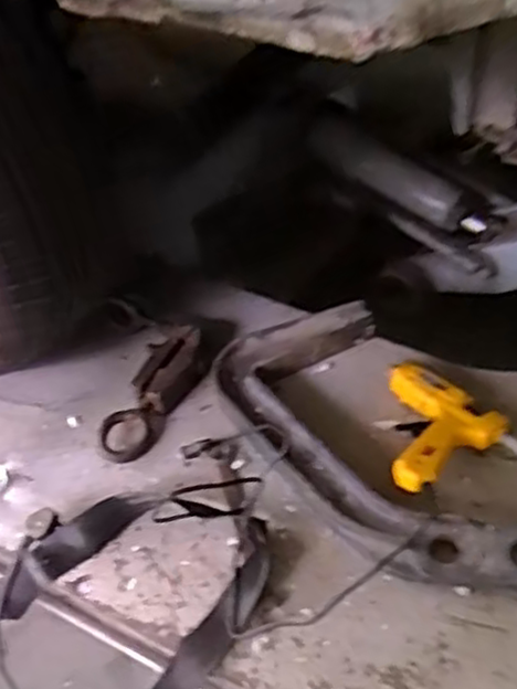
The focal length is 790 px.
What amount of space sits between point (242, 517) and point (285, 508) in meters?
0.06

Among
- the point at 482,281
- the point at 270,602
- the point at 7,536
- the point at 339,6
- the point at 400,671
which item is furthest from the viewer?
the point at 482,281

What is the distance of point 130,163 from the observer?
1.54 meters

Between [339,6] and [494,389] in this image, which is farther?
[494,389]

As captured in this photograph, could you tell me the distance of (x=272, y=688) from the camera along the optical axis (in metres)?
0.75

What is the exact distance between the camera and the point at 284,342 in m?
1.03

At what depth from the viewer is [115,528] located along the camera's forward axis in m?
0.91

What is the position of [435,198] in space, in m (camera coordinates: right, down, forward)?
(0.316, -0.255, 1.426)

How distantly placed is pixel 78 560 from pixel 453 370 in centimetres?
50.8

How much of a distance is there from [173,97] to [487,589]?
4.367 feet

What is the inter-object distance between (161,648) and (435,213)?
0.92m

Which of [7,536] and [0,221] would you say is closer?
[0,221]

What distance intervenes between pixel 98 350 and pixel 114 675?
0.59 m

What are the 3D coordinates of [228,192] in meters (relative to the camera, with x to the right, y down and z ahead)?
(-0.051, -0.276, 1.557)

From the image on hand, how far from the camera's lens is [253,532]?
87.6cm

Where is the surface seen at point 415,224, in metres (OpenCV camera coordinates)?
(0.289, -0.214, 1.466)

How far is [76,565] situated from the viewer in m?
0.89

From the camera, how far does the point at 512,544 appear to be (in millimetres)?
783

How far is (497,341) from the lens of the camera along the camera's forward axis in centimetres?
145.1

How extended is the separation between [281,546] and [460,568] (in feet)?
0.66

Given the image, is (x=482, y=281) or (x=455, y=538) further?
(x=482, y=281)

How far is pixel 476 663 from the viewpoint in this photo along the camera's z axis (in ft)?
2.39

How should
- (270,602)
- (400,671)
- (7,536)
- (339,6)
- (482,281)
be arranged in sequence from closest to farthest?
1. (339,6)
2. (400,671)
3. (270,602)
4. (7,536)
5. (482,281)
